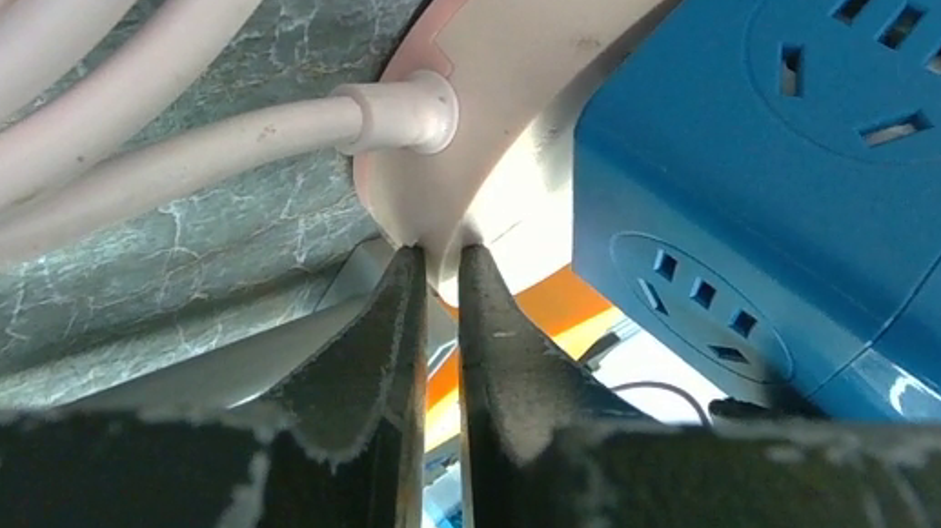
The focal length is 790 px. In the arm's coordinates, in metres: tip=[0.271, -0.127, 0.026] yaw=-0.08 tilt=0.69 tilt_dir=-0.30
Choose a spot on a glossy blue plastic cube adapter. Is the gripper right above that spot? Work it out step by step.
Glossy blue plastic cube adapter: at (894, 135)
Where the gripper would land: (383, 192)
Offset right in the picture ≈ 0.038 m
Offset up in the picture ≈ 0.057 m
Picture right, in the arm's axes = (cos(yaw), sin(yaw)) = (cos(-0.08), sin(-0.08)) = (0.997, -0.080)
Picture up, in the arm's axes = (-sin(yaw), cos(yaw)) = (0.080, 0.997)
Move = offset right × picture right + offset up × picture up = 0.038 × (0.997, -0.080) + 0.057 × (0.080, 0.997) = (0.042, 0.054) m
New position = tip + move = (0.271, -0.127) + (0.042, 0.054) = (0.313, -0.073) m
Distance to move = √(0.042² + 0.054²) = 0.068 m
Lined up (within 0.02 m)? 0.068 ≥ 0.02, so no
